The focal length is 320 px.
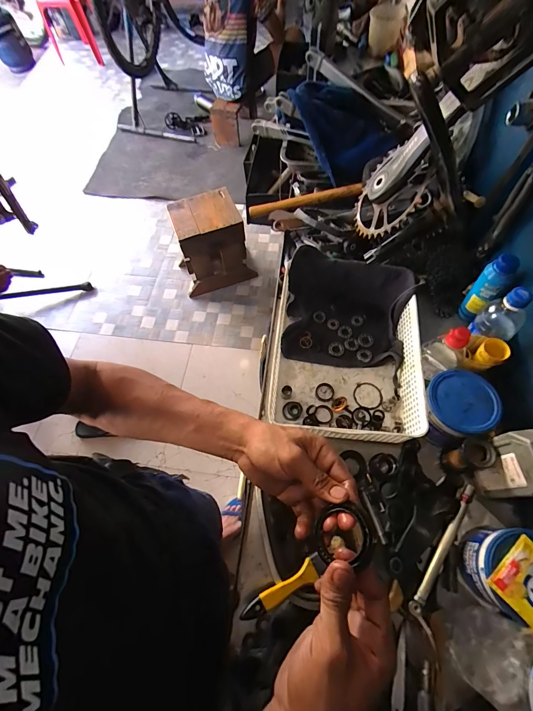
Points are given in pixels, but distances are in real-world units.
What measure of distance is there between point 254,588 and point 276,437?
0.960 feet

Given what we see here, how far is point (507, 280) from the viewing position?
0.55 metres

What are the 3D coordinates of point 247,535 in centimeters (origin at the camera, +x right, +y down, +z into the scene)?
(-3.0, 28.3, 50.6)

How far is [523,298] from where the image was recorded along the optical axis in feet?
1.58

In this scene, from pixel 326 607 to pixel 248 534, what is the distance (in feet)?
0.88

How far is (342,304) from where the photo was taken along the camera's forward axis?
26.81 inches

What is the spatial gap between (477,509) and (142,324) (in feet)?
5.20

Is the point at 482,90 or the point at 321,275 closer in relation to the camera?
the point at 482,90

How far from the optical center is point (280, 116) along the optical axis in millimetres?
780

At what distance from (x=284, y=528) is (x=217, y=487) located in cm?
89.8

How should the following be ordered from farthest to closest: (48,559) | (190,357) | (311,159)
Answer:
(190,357), (311,159), (48,559)

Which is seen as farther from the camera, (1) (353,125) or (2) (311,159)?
(2) (311,159)

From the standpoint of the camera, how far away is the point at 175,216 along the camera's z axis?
1.46 meters

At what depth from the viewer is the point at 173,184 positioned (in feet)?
6.82

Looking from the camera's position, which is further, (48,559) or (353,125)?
(353,125)

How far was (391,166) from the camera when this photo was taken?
43.4 cm

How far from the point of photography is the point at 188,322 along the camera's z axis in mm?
1666

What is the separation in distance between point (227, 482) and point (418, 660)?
968mm

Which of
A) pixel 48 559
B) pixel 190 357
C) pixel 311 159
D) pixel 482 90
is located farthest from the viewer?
pixel 190 357

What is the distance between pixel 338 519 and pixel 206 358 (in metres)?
1.34

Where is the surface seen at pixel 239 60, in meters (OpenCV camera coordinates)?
(-0.163, -1.760, 1.923)

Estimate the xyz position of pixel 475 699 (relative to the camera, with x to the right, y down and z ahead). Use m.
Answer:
(0.267, 0.440, 0.412)

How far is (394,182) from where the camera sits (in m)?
0.43
